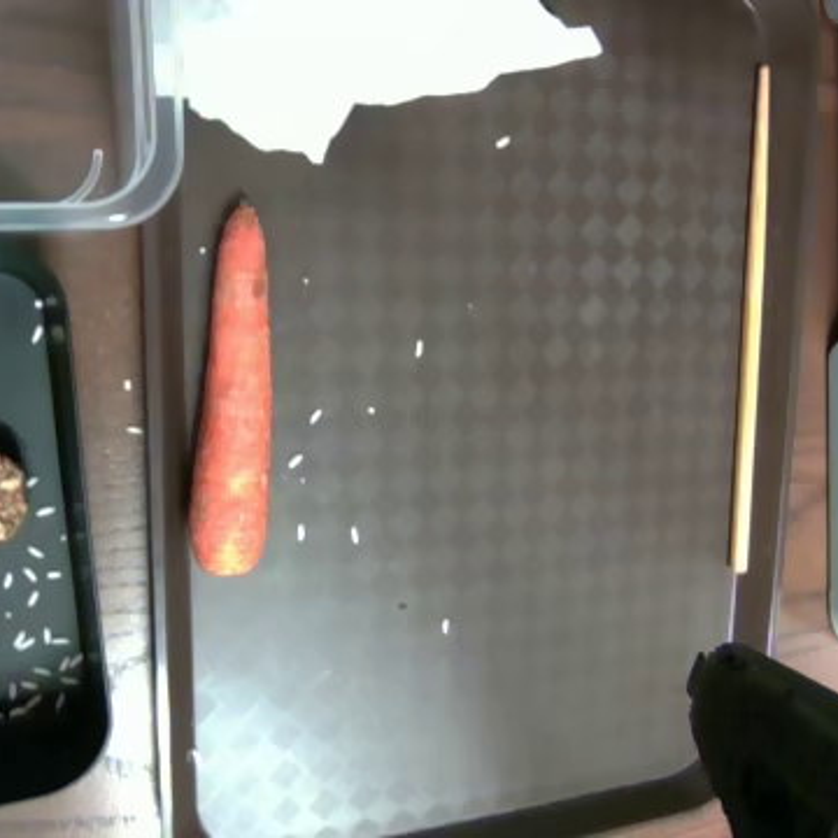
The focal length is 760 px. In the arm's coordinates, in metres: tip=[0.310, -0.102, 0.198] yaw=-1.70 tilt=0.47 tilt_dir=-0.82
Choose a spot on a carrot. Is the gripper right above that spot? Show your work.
Carrot: at (231, 469)
Where the gripper would land: (173, 458)
Error right in the image: about 0.018 m
Error up in the image: about -0.002 m
Image right, in the arm's axes = (cos(yaw), sin(yaw)) = (cos(-1.70), sin(-1.70)) = (-0.129, -0.992)
Image up, in the arm's axes = (-sin(yaw), cos(yaw)) = (0.992, -0.129)
Move = error right * image right + error up * image up = 0.018 * (-0.129, -0.992) + (-0.002) * (0.992, -0.129) = (-0.004, -0.018) m
Target = tip + move = (0.310, -0.102) + (-0.004, -0.018) = (0.306, -0.120) m
Distance to move = sqrt((-0.004)^2 + (-0.018)^2) = 0.018 m
Lined up (within 0.02 m)? 0.018 < 0.02, so yes
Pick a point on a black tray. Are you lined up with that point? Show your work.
Black tray: at (422, 683)
Where the gripper would land: (173, 458)
Error right in the image: about 0.106 m
Error up in the image: about -0.105 m
Image right, in the arm's axes = (cos(yaw), sin(yaw)) = (cos(-1.70), sin(-1.70)) = (-0.129, -0.992)
Image up, in the arm's axes = (-sin(yaw), cos(yaw)) = (0.992, -0.129)
Move = error right * image right + error up * image up = 0.106 * (-0.129, -0.992) + (-0.105) * (0.992, -0.129) = (-0.118, -0.092) m
Target = tip + move = (0.310, -0.102) + (-0.118, -0.092) = (0.192, -0.194) m
Distance to move = sqrt((-0.118)^2 + (-0.092)^2) = 0.150 m
Lined up (within 0.02 m)? 0.150 >= 0.02, so no
